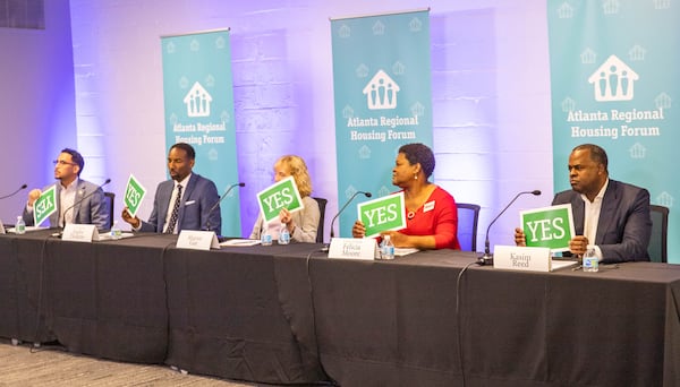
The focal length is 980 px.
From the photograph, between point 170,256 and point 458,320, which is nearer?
point 458,320

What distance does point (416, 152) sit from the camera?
15.1ft

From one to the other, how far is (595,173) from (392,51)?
2.01m

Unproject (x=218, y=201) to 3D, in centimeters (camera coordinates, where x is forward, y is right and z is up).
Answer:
(519, -64, -4)

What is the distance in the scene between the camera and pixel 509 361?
3484 mm

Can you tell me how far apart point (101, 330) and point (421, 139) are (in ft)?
6.79

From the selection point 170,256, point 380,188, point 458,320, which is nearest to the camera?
point 458,320

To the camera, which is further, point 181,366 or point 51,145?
point 51,145

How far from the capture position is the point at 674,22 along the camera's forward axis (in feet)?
15.6

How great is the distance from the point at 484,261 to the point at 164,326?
1749mm

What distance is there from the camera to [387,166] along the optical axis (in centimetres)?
583

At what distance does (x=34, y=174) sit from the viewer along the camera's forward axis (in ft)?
24.3

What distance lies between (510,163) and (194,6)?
2.72 meters

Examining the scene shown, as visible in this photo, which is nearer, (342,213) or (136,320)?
(136,320)

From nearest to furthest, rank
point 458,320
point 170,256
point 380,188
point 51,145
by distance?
point 458,320
point 170,256
point 380,188
point 51,145

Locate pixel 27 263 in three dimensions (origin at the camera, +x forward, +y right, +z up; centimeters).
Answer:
(519, -165, -37)

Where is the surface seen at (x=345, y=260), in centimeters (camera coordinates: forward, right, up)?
(395, 2, -27)

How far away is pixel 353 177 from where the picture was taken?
5965 mm

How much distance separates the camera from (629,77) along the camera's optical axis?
4.86m

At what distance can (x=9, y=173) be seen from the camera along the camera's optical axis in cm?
727

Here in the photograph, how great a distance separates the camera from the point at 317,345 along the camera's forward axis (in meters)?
4.09

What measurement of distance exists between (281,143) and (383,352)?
3.04 metres

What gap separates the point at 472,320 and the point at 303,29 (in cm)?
340
